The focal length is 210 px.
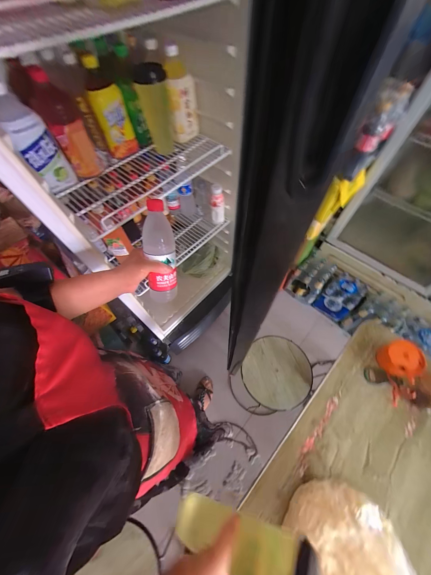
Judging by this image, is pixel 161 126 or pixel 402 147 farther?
pixel 402 147

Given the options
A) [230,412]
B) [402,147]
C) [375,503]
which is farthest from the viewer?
[230,412]

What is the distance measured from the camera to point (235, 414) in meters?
1.210

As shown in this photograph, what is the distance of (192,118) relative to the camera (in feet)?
2.231

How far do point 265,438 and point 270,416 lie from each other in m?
0.107

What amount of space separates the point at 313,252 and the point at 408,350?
97.8cm

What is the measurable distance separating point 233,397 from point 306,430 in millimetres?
794

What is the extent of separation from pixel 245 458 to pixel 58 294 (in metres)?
0.795

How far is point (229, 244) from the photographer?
1141mm

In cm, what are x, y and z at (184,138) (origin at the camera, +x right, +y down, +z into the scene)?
(-10.4, -49.6, 70.1)

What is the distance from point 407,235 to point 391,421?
50.69 inches

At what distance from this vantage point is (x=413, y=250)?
4.438ft

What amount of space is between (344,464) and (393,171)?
112.8 centimetres

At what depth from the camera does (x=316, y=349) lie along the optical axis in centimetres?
137.2

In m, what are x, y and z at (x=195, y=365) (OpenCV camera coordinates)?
(-0.125, 0.494, 1.322)

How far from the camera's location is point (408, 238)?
1.328 metres

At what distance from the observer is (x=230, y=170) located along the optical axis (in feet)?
2.521

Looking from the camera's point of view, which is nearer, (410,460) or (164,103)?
(410,460)

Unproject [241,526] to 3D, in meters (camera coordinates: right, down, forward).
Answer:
(0.034, 0.318, 0.279)

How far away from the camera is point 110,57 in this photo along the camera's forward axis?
527mm

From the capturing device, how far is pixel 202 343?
138.5cm

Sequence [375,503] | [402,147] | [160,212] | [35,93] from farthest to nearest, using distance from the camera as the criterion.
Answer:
[402,147] > [35,93] > [375,503] > [160,212]

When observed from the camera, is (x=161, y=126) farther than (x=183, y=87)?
Yes
